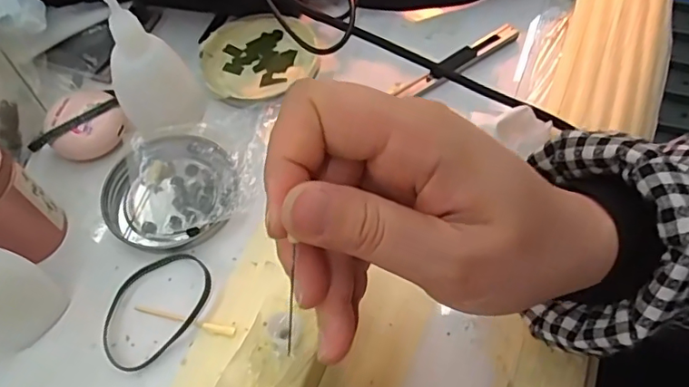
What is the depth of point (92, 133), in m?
0.322
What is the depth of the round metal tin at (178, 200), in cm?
31.6
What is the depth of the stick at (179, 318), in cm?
28.4
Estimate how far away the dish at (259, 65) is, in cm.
36.0
